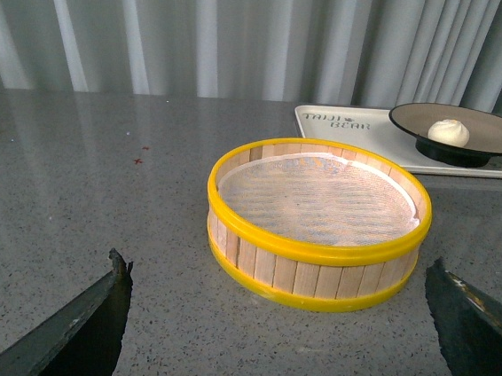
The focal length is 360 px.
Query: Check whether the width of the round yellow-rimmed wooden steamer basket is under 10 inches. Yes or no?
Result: yes
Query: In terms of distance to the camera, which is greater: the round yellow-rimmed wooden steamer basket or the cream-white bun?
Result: the cream-white bun
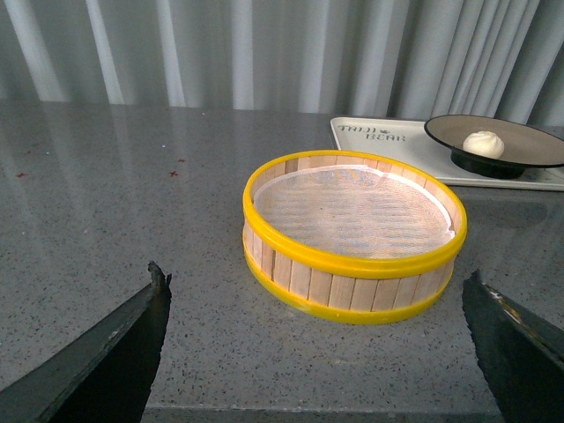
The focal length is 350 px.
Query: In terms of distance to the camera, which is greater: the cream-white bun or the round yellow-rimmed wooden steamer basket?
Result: the cream-white bun
